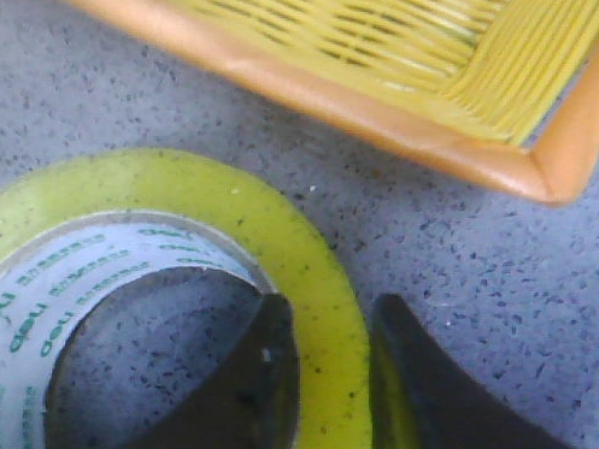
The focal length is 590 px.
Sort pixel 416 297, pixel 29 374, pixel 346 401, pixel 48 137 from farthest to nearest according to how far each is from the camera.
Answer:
pixel 48 137 → pixel 416 297 → pixel 29 374 → pixel 346 401

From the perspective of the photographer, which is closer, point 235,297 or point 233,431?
point 233,431

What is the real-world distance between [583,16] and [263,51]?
8.4cm

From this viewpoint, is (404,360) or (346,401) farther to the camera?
(346,401)

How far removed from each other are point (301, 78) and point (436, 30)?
0.088 m

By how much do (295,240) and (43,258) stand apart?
0.058 m

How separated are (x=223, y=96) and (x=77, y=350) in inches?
3.67

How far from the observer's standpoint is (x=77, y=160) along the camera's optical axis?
0.439 feet

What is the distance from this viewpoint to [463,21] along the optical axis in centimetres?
20.4

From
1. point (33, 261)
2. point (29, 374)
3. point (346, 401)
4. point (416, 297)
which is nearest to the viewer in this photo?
point (346, 401)

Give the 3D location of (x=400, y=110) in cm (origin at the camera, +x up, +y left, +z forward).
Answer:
(2.6, -2.3, 13.5)

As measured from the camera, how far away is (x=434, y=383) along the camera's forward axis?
80mm

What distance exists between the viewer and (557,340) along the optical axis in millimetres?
176

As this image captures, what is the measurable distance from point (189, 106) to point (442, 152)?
0.348 ft

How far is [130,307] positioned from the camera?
0.186 meters

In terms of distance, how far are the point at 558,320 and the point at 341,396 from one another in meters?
0.096

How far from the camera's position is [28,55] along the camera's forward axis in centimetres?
21.4

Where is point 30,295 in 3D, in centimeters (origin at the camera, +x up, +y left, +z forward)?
(-1.6, 6.3, 14.4)

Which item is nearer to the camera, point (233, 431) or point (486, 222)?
point (233, 431)

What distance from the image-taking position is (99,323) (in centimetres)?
18.5

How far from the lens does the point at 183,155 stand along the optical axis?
134 mm

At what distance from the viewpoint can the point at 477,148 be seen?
129 millimetres

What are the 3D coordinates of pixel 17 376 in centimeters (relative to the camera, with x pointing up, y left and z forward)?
(-3.7, 6.9, 15.2)
